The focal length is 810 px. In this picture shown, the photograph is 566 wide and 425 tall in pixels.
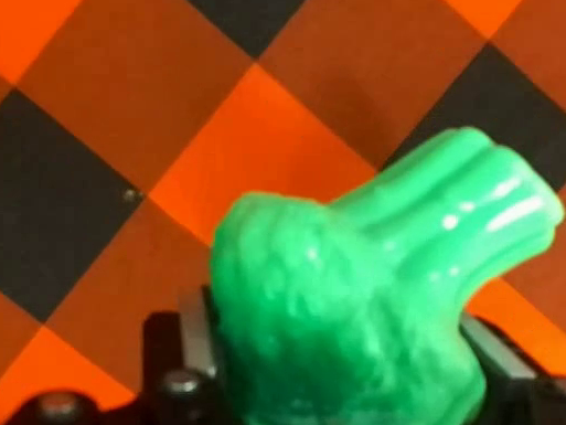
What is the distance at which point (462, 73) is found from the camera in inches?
8.09

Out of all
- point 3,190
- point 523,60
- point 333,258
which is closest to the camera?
point 333,258

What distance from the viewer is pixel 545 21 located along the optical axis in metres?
0.208

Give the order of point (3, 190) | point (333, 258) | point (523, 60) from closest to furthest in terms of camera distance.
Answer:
point (333, 258)
point (3, 190)
point (523, 60)

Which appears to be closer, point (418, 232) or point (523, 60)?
point (418, 232)

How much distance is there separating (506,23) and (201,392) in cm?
12.8

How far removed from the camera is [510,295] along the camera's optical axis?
21.6 cm

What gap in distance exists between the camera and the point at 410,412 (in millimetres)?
143

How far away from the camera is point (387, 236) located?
0.152 meters

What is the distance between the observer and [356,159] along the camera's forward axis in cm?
20.3

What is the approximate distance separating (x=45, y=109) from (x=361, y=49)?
0.076 m

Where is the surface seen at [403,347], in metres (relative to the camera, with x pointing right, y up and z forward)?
(0.020, -0.024, 0.144)

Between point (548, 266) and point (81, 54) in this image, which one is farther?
point (548, 266)

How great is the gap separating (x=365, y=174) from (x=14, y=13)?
91 mm

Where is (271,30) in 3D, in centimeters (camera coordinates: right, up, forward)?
(-0.3, 4.3, 19.4)

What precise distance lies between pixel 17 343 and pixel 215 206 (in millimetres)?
59

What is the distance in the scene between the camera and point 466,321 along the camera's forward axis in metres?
0.158

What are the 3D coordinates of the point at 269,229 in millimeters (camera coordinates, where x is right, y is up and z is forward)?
(-3, -3, 148)

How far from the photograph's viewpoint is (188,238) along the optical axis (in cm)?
19.6

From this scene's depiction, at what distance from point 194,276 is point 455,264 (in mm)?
70

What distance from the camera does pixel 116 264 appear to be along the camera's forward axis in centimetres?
19.3

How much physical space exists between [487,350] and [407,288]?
17mm
